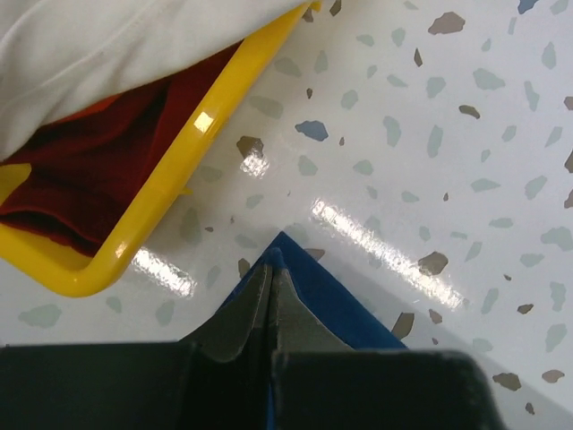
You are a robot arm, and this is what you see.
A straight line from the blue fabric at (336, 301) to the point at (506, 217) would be 11.9 centimeters long.
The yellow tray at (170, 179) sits 14.5 centimeters from the camera.
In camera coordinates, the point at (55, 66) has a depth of 12.8 centimeters.
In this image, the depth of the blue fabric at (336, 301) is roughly 20.1 centimeters.
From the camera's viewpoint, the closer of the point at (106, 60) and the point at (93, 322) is the point at (106, 60).
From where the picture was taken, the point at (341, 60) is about 20.8 centimeters away.
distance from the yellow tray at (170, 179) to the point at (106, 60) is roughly 5.1 centimeters
